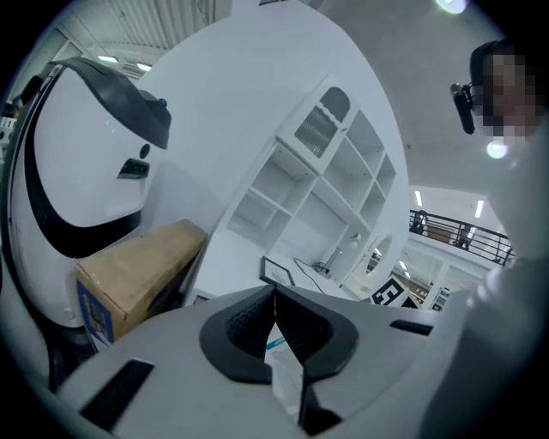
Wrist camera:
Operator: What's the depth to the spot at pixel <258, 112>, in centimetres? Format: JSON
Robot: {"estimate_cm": 68.2}
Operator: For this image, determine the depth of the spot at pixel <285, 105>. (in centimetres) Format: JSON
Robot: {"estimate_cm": 71.3}
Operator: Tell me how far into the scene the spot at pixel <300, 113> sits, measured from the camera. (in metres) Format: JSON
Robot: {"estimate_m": 0.521}
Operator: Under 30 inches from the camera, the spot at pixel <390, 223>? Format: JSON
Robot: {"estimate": false}
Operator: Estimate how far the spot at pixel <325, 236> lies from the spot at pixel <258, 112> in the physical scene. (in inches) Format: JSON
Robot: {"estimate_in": 41.3}
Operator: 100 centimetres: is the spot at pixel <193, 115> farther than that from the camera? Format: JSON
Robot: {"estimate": false}
